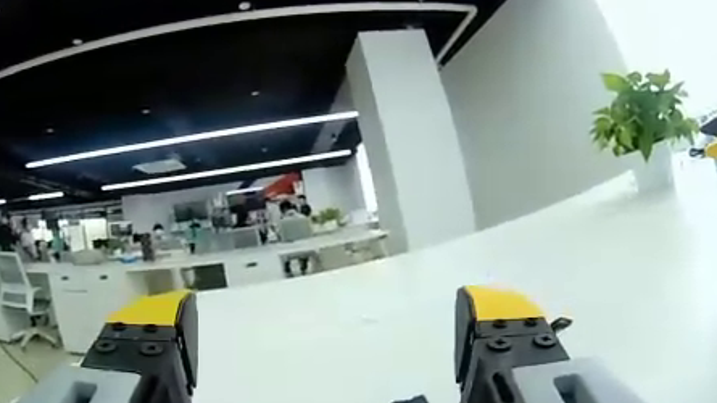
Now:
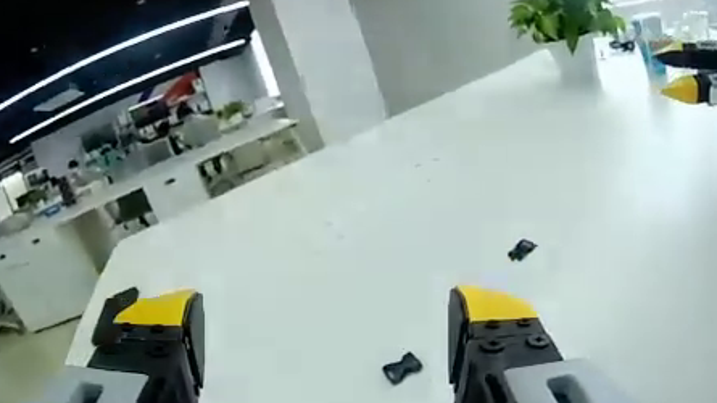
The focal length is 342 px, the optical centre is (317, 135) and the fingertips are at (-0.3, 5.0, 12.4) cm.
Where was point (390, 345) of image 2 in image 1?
[408, 389]
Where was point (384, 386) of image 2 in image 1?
out of view
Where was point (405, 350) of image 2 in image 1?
[416, 394]
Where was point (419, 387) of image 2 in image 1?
out of view
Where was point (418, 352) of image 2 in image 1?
[427, 395]
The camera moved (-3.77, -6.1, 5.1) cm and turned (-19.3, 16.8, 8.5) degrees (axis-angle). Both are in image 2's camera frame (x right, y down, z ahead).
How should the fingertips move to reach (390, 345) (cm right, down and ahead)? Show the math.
In image 1: (408, 389)
Lens distortion: too large to triangulate
Estimated depth: about 25.5 cm
Right of the camera: about 6.4 cm
Down from the camera: about 18.4 cm
From the fingertips = (right, down, depth) - fingertips = (6.4, 18.4, 25.5) - (-0.3, 5.0, 12.4) = (6.7, 13.4, 13.1) cm
Would closing now pinch that exact spot? no
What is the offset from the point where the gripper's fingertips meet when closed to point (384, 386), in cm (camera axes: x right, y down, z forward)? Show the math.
In image 1: out of view, so can't triangulate
Estimated depth: about 21.2 cm
Right of the camera: about 5.2 cm
Down from the camera: about 19.6 cm
From the fingertips = (right, down, depth) - fingertips = (5.2, 19.6, 21.2) - (-0.3, 5.0, 12.4) = (5.5, 14.6, 8.8) cm
Would closing now pinch that exact spot? no
